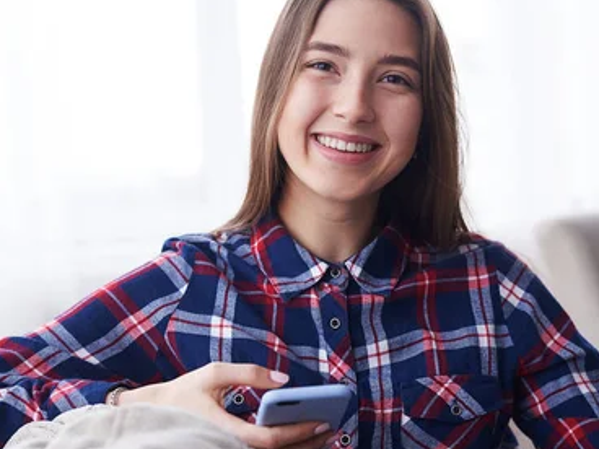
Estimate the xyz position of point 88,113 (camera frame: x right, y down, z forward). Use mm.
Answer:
(-456, -241, 2769)

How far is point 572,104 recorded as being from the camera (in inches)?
130

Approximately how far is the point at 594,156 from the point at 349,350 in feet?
7.16

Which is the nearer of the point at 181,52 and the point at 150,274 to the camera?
the point at 150,274

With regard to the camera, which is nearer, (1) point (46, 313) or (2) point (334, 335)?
(2) point (334, 335)

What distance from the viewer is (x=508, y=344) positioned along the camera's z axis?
1341mm

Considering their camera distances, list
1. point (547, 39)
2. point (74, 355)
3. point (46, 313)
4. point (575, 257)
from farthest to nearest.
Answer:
point (547, 39), point (46, 313), point (575, 257), point (74, 355)

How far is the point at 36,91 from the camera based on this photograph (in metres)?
2.71

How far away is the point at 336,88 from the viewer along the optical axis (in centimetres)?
139

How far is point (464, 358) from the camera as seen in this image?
133 centimetres

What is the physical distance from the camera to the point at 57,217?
108 inches

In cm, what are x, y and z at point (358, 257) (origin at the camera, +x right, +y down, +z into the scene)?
(6, 4, 138)

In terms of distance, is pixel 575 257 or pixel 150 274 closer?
pixel 150 274

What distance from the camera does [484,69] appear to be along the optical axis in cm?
321

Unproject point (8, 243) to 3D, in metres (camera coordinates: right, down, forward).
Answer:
(-0.61, 0.04, 2.69)

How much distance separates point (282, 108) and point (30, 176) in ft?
4.61

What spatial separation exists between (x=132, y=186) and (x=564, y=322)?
1.60 m

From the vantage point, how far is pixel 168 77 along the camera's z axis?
283 centimetres

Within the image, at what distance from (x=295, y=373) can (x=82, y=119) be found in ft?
5.18

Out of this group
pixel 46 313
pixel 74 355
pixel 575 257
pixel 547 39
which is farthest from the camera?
pixel 547 39

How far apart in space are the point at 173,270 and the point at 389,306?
23 cm

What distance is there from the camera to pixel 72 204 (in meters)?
2.76

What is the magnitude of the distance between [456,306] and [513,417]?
13 centimetres
